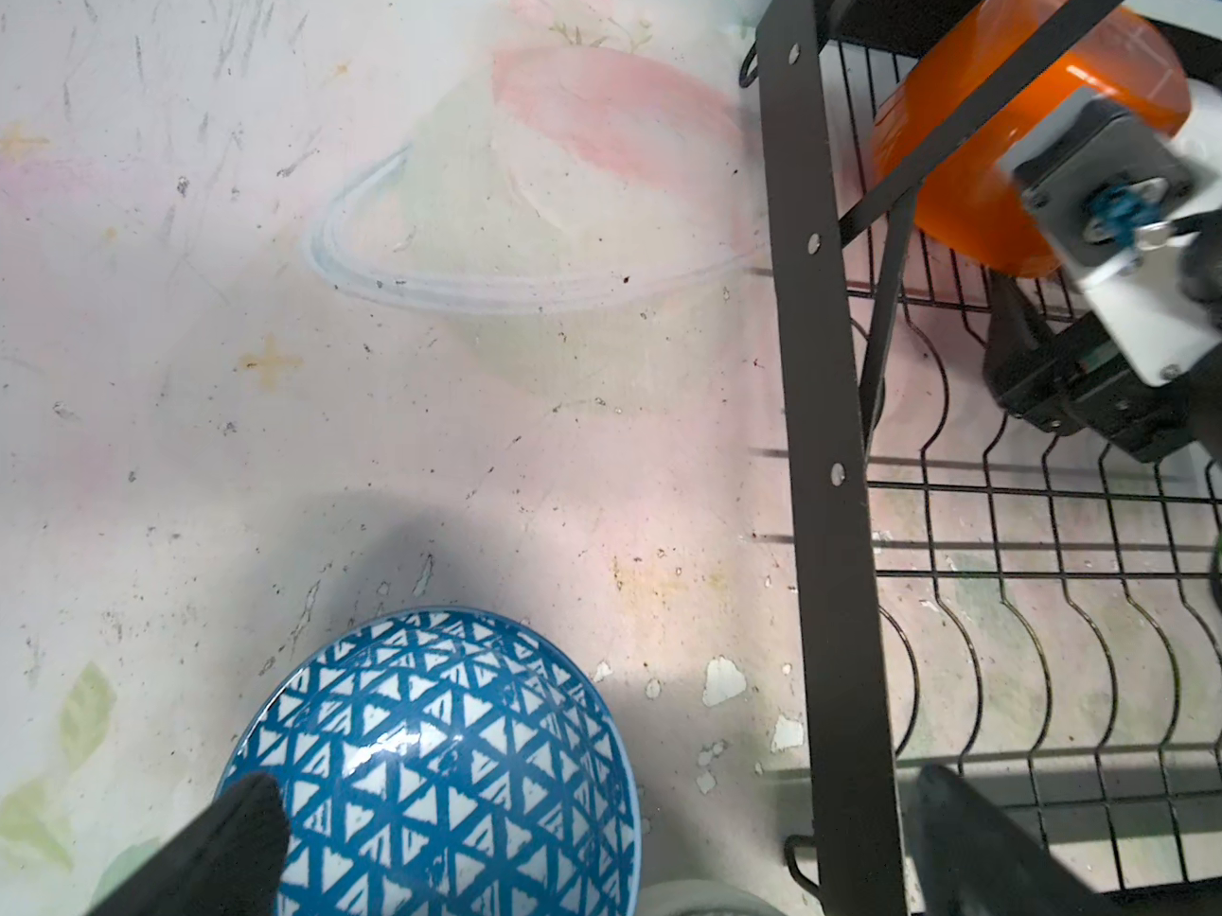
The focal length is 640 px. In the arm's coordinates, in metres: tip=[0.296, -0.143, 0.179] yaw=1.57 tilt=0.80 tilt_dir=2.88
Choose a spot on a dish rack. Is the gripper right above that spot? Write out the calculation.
Dish rack: at (1053, 669)
Where the gripper would land: (484, 681)
Error right in the image ≈ 0.270 m
Error up in the image ≈ 0.000 m
Image right, in the arm's axes = (cos(yaw), sin(yaw)) = (cos(1.57), sin(1.57)) = (0.001, 1.000)
Image up, in the arm's axes = (-sin(yaw), cos(yaw)) = (-1.000, 0.001)
Move = error right * image right + error up * image up = 0.270 * (0.001, 1.000) + 0.000 * (-1.000, 0.001) = (0.000, 0.270) m
New position = tip + move = (0.296, -0.143) + (0.000, 0.270) = (0.296, 0.127) m
Distance to move = sqrt(0.000^2 + 0.270^2) = 0.270 m
Lined up (within 0.02 m)? 0.270 >= 0.02, so no
